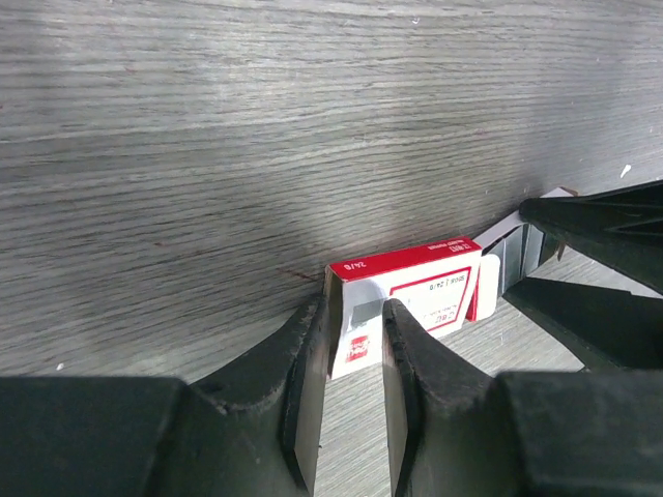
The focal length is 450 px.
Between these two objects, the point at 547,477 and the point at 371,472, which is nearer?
the point at 547,477

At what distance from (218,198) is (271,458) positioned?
0.071 m

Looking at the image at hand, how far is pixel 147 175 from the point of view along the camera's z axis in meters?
0.102

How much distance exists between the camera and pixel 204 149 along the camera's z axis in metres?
0.107

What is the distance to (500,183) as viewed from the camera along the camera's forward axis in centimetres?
18.5

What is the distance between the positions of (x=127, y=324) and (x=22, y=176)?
0.043 metres

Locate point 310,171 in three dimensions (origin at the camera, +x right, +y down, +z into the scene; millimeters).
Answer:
(-6, -22, 126)

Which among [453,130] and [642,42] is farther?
[642,42]

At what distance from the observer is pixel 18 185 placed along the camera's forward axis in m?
0.089

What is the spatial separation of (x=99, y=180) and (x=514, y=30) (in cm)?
13.8

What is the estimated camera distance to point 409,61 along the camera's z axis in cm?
13.0

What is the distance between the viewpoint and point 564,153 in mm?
204

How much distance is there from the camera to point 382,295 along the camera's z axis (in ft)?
0.491

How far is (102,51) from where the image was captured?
0.287ft

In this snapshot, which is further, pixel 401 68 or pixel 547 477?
pixel 401 68

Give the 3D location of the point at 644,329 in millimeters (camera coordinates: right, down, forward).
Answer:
(137, 35, 186)

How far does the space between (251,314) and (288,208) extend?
0.034m

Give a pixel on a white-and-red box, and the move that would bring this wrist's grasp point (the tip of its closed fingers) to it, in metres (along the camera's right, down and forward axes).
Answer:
(418, 295), offset (0.025, -0.002, 0.011)
